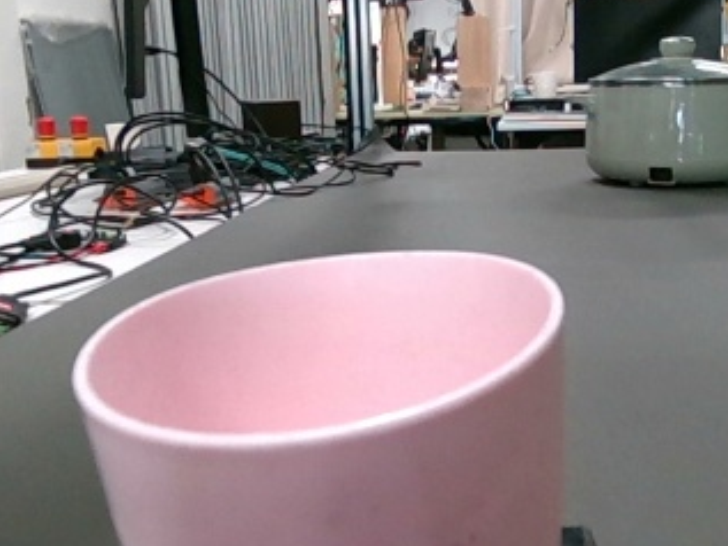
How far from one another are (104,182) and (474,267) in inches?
49.50

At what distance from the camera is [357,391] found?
155mm

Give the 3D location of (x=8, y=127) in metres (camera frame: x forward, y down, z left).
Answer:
(2.618, -0.418, 1.017)

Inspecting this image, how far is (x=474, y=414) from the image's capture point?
0.314 feet

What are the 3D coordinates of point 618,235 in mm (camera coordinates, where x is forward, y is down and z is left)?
(854, -37, -249)

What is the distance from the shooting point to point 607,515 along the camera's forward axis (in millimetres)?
324

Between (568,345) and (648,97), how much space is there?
69.3 cm

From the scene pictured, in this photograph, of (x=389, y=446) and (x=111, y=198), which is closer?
(x=389, y=446)

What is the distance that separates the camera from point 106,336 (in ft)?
0.405

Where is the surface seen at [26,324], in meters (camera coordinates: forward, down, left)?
(0.635, 0.036, 0.234)

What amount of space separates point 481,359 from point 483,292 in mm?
11

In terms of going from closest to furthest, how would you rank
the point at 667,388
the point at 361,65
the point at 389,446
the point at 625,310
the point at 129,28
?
the point at 389,446
the point at 667,388
the point at 625,310
the point at 129,28
the point at 361,65

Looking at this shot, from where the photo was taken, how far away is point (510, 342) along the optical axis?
144 mm

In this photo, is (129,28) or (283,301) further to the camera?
(129,28)

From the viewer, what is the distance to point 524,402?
0.102 meters

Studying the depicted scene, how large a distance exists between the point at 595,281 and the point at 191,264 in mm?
361

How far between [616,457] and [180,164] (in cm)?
107.9

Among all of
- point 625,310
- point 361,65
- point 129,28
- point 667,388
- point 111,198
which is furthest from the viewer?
point 361,65

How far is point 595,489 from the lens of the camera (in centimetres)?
34.3

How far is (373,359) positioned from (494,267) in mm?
27

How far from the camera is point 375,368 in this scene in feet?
0.508

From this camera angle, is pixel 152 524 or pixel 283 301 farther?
pixel 283 301

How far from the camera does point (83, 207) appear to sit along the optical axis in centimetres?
124.0
